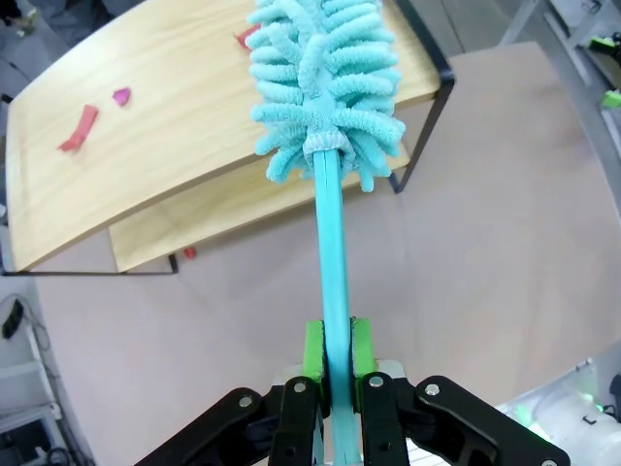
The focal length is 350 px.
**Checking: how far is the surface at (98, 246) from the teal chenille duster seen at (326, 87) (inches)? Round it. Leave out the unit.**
23

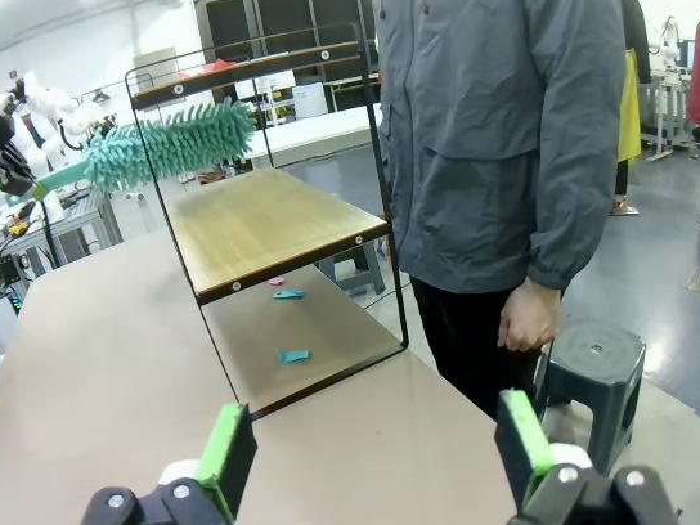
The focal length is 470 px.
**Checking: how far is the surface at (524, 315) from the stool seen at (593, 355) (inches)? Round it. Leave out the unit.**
26

